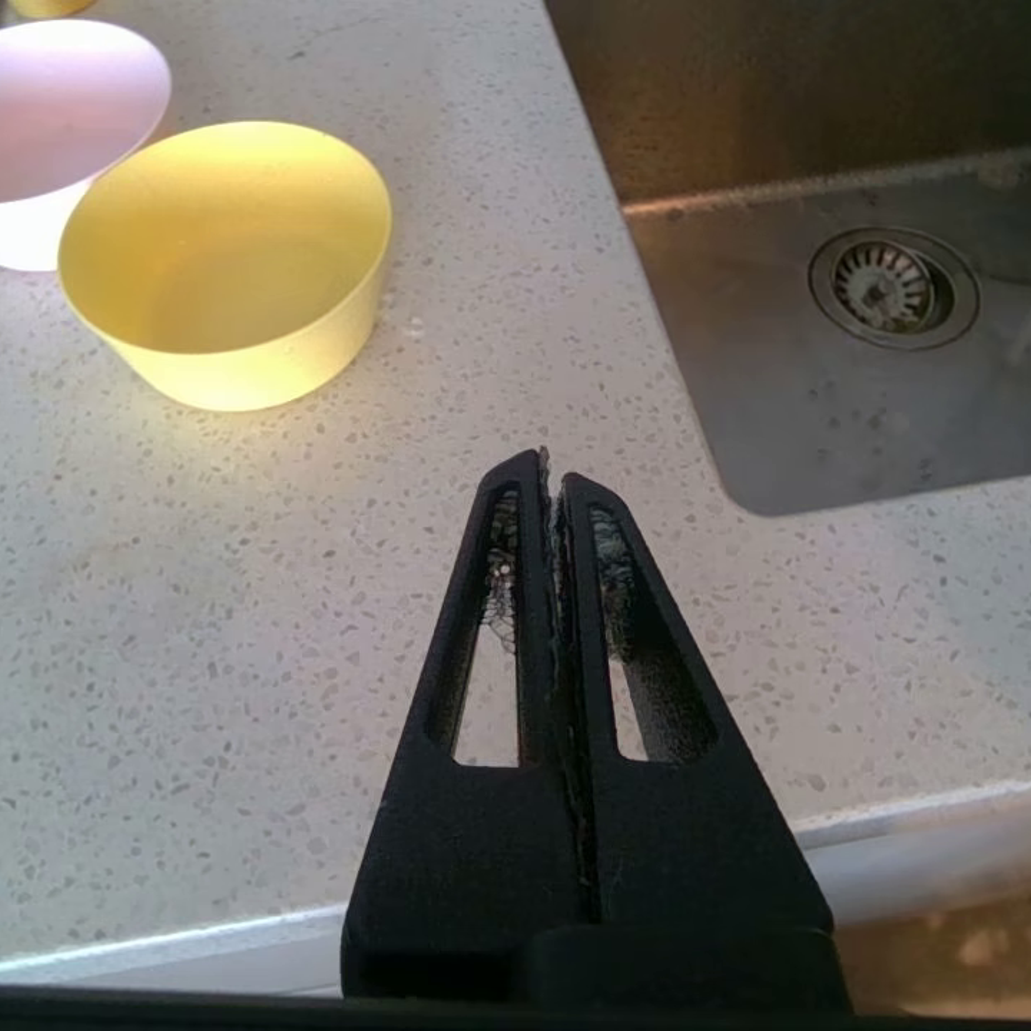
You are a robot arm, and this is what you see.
[INFO] width across the bowls at column 221, row 259: 4.6in
[INFO] depth of the bowls at column 221, row 259: 15.2in
